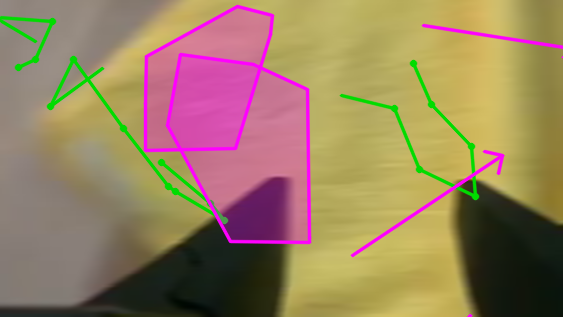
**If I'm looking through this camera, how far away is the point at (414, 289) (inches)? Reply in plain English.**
Depth: 8.2 in.

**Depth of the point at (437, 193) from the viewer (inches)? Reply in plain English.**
Approximately 8.8 in.

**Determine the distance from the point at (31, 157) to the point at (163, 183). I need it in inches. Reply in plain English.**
Looks like 2.0 in.

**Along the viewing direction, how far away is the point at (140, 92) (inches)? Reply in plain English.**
Its depth is about 8.6 in.

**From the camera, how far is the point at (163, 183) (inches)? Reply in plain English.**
Close to 8.3 in.

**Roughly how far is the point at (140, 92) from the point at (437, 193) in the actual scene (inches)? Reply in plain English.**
It comes to 5.1 in.

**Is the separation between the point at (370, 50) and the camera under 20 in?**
Yes.

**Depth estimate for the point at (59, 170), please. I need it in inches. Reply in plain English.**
Close to 8.3 in.

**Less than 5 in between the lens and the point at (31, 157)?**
No.

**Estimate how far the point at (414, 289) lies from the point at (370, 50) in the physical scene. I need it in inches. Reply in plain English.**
About 4.1 in.

